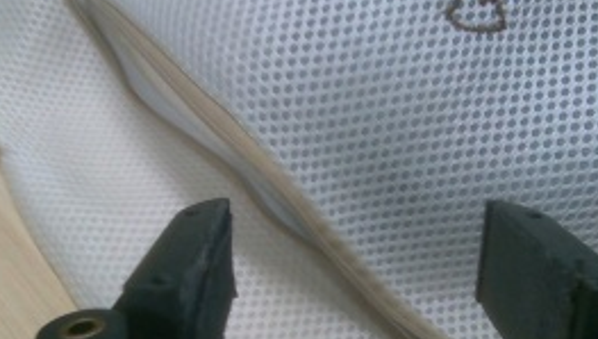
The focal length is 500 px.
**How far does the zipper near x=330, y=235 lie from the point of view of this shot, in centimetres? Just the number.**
15.7

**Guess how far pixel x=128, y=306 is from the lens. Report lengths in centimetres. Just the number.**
6.8

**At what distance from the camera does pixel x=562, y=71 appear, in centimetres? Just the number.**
14.9

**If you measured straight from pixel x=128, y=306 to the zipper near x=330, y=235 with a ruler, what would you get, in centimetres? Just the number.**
9.5

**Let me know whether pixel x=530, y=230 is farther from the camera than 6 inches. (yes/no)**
no

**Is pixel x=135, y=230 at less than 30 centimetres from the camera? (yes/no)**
yes

